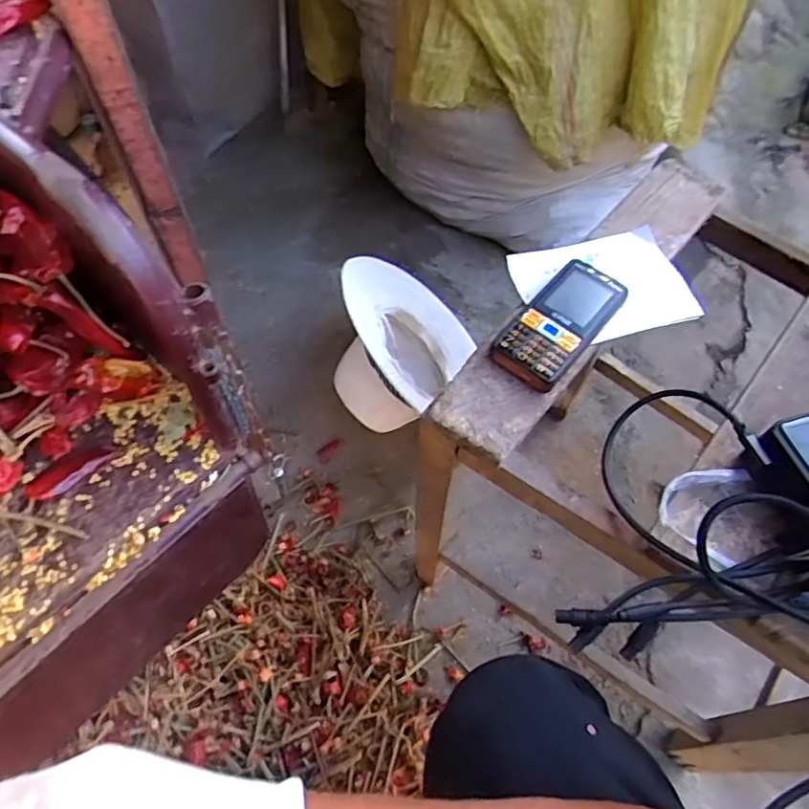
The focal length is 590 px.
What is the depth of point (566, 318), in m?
0.467
